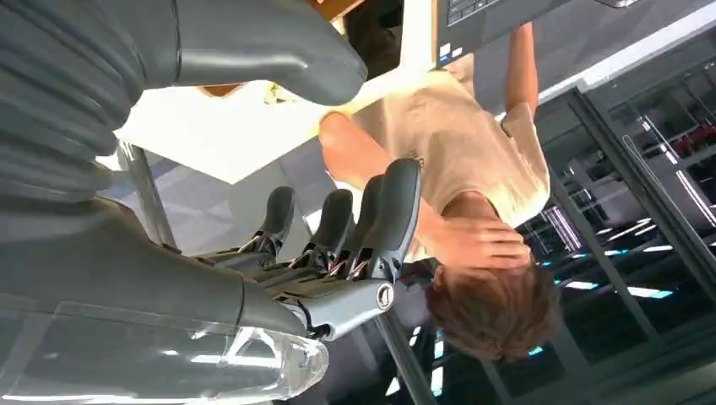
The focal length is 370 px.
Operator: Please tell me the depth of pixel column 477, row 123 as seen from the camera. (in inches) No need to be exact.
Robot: 31
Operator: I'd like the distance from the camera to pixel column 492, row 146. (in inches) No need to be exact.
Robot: 31
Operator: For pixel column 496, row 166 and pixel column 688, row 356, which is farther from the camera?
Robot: pixel column 688, row 356
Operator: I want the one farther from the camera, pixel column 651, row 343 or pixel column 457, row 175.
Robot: pixel column 651, row 343
